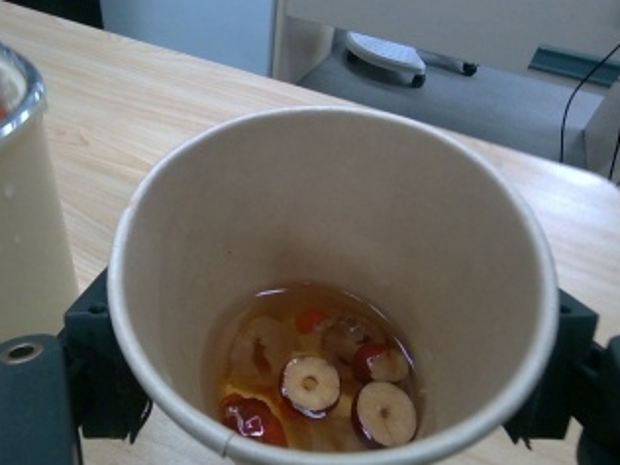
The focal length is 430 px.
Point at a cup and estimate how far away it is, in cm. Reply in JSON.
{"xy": [328, 197], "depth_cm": 11.7}
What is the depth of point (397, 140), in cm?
9.5
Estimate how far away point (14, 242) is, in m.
0.116
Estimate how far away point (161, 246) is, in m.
0.088
